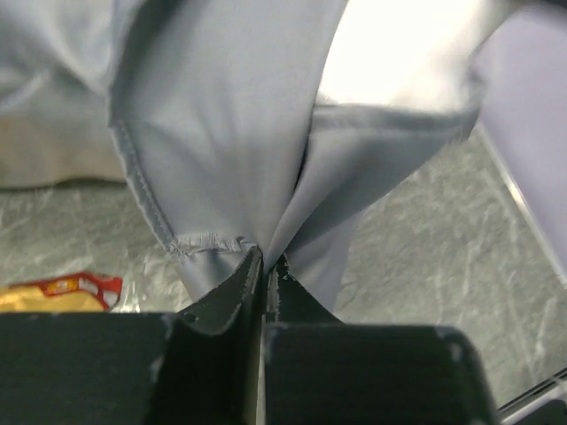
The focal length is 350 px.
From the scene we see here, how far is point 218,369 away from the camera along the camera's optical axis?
5.2 centimetres

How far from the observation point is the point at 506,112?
2.041ft

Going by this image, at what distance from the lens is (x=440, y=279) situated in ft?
1.55

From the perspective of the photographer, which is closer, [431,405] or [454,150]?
[431,405]

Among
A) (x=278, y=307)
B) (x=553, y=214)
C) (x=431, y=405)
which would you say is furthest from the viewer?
(x=553, y=214)

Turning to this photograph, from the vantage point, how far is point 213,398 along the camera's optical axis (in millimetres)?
55

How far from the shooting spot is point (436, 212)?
0.52m

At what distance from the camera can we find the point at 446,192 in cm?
53.5

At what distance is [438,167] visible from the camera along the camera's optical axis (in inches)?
21.64

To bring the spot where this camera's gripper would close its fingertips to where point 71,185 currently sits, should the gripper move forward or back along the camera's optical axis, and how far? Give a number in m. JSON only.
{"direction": "forward", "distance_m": 0.233}

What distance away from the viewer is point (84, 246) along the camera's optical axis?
14.33 inches

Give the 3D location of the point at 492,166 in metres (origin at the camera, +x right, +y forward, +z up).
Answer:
(0.360, 0.588, 0.084)

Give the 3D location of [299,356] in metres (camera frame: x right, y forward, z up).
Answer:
(0.002, 0.032, -0.013)

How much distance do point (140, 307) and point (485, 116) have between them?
67.6 centimetres

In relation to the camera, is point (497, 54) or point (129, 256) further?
point (497, 54)

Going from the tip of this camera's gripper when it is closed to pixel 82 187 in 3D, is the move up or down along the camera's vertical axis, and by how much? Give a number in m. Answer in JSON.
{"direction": "up", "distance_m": 0.048}

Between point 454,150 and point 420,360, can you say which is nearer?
point 420,360

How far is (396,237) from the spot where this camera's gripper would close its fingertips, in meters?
0.37

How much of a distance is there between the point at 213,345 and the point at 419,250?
483mm

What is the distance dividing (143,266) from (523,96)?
65.9cm

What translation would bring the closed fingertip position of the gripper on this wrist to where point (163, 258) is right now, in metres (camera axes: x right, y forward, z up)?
(-0.125, 0.232, -0.031)

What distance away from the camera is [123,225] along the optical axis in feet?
1.26

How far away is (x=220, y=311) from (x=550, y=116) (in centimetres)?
68.4

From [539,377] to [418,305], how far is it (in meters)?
0.20

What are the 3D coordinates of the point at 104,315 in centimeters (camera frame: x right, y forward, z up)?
(-1.8, 3.4, -1.0)

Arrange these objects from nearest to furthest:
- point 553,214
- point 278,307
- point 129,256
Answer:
point 278,307 → point 129,256 → point 553,214

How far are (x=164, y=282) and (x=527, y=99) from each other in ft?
2.12
